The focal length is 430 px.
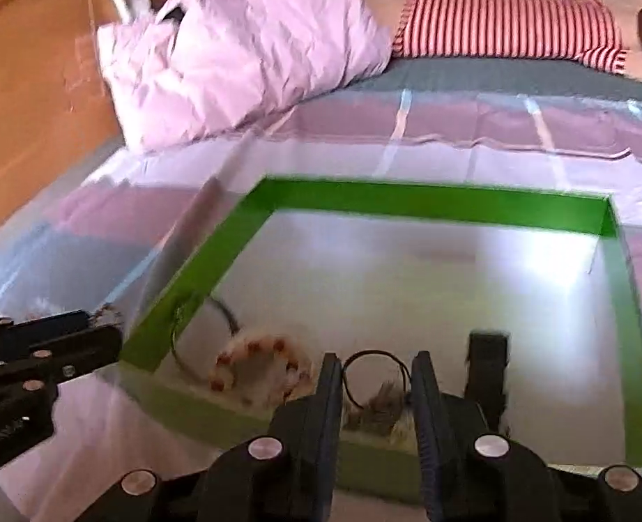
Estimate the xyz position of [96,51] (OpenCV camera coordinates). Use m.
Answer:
(-0.427, -0.377, 0.646)

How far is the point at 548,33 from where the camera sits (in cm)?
75.2

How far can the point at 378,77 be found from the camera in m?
0.791

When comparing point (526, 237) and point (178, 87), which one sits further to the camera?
point (178, 87)

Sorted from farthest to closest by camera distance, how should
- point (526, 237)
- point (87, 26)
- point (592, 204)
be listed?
1. point (87, 26)
2. point (526, 237)
3. point (592, 204)

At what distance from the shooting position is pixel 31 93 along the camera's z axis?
1.797ft

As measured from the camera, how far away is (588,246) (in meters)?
0.275

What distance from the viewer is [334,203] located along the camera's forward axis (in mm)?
342

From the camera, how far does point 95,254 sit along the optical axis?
1.492 ft

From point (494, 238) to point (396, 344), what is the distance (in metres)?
0.110

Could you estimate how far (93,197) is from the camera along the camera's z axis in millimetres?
575

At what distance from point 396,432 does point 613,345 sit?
0.450 ft

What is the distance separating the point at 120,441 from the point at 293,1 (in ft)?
2.471

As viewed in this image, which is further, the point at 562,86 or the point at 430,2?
the point at 430,2

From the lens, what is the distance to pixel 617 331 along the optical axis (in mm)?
202

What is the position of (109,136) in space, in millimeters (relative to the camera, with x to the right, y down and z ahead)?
(-408, -231, 725)

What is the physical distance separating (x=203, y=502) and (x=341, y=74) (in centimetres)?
76.7

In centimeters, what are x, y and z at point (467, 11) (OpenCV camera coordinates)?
(31.2, -56.6, 80.9)

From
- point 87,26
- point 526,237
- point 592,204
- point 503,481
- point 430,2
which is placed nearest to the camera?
point 503,481

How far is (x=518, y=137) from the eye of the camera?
1.631 feet

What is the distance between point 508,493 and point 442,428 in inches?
0.95

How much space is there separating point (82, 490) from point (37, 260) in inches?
14.05
